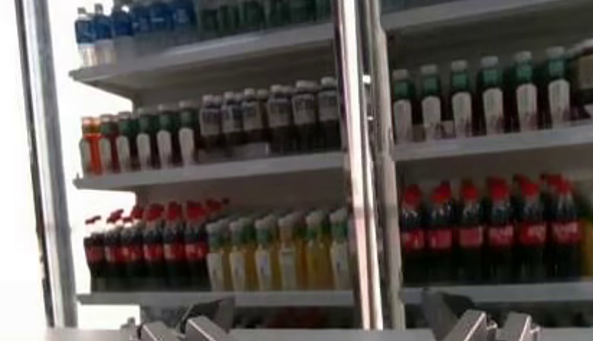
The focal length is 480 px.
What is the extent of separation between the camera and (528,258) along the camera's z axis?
108.3cm

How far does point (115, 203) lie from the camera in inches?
82.62

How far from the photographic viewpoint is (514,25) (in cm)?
126.0

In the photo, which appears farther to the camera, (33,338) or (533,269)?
(533,269)

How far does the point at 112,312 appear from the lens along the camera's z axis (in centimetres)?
218.6

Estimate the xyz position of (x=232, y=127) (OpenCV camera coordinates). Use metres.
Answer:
(-0.178, -0.119, 1.365)

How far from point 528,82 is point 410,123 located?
0.291m

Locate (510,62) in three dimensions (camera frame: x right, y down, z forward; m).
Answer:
(0.524, -0.263, 1.158)

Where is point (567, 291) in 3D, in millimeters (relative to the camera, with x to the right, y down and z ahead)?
(614, 272, 1029)

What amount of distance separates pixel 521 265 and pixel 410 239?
266 millimetres

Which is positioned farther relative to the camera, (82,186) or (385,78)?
(82,186)

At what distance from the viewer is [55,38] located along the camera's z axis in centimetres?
229.7

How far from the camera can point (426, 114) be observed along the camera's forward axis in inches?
46.98

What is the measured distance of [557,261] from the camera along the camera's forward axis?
3.506 ft

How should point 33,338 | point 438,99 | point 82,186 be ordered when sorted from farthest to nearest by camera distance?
point 82,186, point 438,99, point 33,338

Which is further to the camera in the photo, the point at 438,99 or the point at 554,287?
the point at 438,99

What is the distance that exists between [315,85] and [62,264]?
1659 millimetres

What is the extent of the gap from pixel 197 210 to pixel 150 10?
0.623m

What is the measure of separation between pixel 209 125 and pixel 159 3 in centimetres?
42.5

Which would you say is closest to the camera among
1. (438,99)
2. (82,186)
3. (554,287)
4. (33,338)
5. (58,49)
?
(33,338)

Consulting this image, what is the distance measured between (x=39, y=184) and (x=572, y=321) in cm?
153.0

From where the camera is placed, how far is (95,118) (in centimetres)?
153.4

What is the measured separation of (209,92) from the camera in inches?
67.20
